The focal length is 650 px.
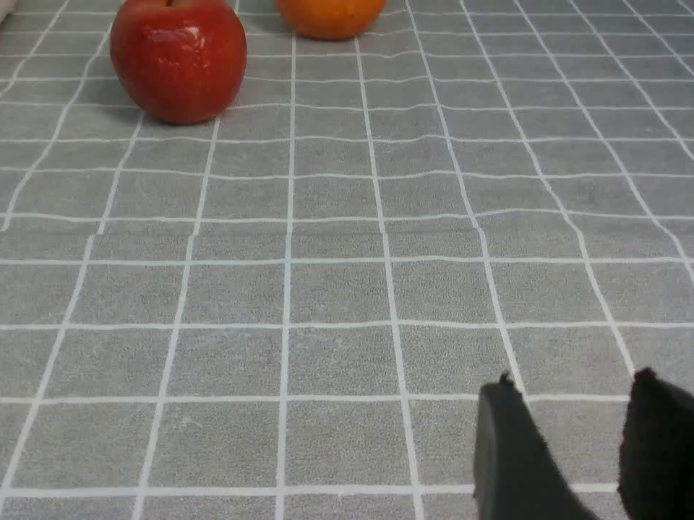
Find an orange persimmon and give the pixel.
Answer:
(329, 15)

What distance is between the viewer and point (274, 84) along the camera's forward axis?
0.478 meters

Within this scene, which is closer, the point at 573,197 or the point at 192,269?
the point at 192,269

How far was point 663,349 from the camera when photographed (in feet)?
0.966

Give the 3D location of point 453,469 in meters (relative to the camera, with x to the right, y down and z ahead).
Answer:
(0.040, 0.079, 0.247)

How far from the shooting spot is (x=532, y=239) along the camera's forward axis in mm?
351

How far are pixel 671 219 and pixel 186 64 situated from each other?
0.289 metres

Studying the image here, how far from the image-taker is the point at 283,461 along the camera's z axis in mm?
246

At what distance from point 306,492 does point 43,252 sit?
18.8cm

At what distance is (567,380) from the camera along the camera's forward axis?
28.0 cm

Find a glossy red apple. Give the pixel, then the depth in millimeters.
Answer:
[178,58], 385 millimeters

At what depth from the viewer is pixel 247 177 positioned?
38.9 centimetres

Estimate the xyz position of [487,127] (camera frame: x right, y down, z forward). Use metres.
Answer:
(0.093, -0.088, 0.443)

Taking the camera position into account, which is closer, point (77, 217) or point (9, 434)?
point (9, 434)

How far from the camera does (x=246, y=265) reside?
12.85 inches

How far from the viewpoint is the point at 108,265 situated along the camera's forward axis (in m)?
0.323

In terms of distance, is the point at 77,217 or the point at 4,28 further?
the point at 4,28

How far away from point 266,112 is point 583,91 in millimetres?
229

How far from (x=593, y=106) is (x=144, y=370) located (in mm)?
356
